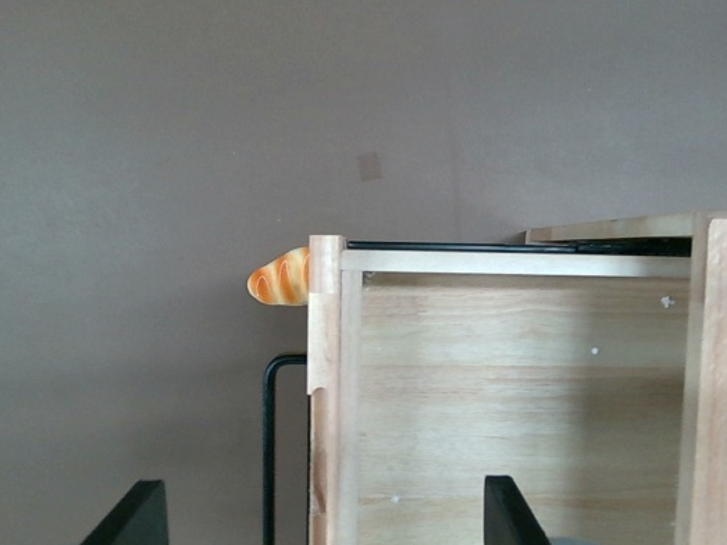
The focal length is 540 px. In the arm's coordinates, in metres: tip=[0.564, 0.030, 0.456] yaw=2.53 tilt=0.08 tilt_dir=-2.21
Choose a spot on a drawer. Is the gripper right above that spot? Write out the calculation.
Drawer: pixel (510, 408)
Where the gripper would land: (338, 358)
Error right in the picture ≈ 0.127 m
Error up in the picture ≈ -0.060 m
Picture right, in the arm's axes = (cos(yaw), sin(yaw)) = (cos(2.53), sin(2.53)) = (-0.819, 0.574)
Picture up, in the arm's axes = (-sin(yaw), cos(yaw)) = (-0.574, -0.819)
Move = error right × picture right + error up × picture up = 0.127 × (-0.819, 0.574) + (-0.060) × (-0.574, -0.819) = (-0.070, 0.122) m
New position = tip + move = (0.564, 0.030) + (-0.070, 0.122) = (0.494, 0.152) m
Length of the move = √((-0.070)² + 0.122²) = 0.141 m
Lined up (within 0.02 m)? 0.141 ≥ 0.02, so no
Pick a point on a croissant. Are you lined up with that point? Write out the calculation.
Croissant: pixel (277, 282)
Where the gripper would land: (338, 358)
Error right in the picture ≈ -0.075 m
Error up in the picture ≈ 0.025 m
Picture right, in the arm's axes = (cos(yaw), sin(yaw)) = (cos(2.53), sin(2.53)) = (-0.819, 0.574)
Picture up, in the arm's axes = (-sin(yaw), cos(yaw)) = (-0.574, -0.819)
Move = error right × picture right + error up × picture up = -0.075 × (-0.819, 0.574) + 0.025 × (-0.574, -0.819) = (0.047, -0.064) m
New position = tip + move = (0.564, 0.030) + (0.047, -0.064) = (0.611, -0.034) m
Length of the move = √(0.047² + (-0.064)²) = 0.079 m
Lined up (within 0.02 m)? 0.079 ≥ 0.02, so no
